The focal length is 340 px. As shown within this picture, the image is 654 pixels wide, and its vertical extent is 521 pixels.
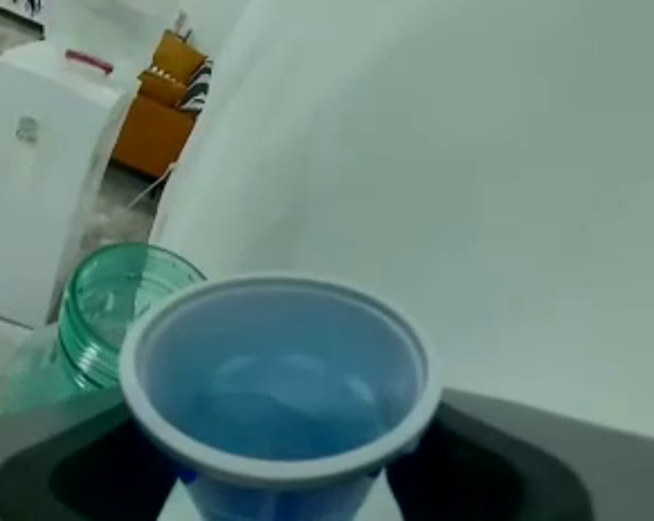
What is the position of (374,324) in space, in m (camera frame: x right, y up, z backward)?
(0.013, -0.018, -0.098)

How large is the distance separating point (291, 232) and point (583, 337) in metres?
0.248

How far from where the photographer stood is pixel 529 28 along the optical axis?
0.158 metres

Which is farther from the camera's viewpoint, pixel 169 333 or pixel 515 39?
pixel 515 39

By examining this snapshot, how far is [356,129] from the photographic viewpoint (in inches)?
11.13

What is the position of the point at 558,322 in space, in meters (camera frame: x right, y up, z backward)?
(0.086, -0.024, -0.118)

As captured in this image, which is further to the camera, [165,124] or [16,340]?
[165,124]

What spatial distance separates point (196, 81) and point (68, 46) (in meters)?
1.639

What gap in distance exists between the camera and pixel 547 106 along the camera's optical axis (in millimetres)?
143

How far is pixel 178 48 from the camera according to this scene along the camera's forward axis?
7.895ft

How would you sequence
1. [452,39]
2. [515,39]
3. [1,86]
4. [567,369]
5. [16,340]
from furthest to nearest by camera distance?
[1,86] > [16,340] > [452,39] > [515,39] > [567,369]

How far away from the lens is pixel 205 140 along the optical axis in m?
1.053

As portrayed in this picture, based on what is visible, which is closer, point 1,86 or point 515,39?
point 515,39

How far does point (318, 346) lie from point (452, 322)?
79mm

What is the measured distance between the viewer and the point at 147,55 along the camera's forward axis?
0.609m

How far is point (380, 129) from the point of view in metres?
0.251

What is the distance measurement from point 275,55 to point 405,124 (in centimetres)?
58.3

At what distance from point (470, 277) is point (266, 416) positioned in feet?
0.352

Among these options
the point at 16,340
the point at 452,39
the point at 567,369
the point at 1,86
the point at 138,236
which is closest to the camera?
the point at 567,369

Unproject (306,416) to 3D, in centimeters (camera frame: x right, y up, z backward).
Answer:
(-0.6, -5.0, -10.6)

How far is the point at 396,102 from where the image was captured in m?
0.246

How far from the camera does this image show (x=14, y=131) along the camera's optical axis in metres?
0.521

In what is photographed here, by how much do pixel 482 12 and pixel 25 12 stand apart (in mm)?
4389
